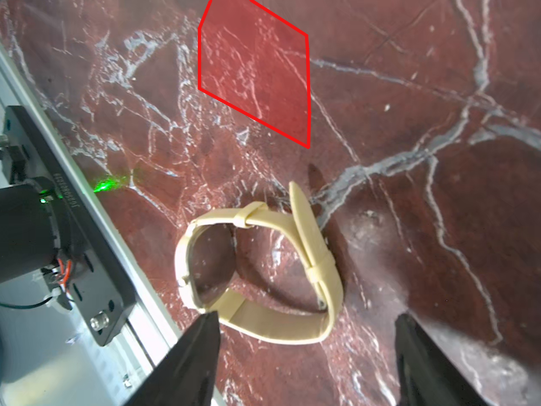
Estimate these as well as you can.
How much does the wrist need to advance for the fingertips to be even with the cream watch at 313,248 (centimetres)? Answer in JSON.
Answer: {"answer_cm": 1.9}
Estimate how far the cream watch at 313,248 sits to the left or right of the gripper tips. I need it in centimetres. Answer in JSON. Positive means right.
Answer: {"right_cm": 0.4}
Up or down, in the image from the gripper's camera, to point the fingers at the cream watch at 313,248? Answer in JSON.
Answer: {"answer": "up"}
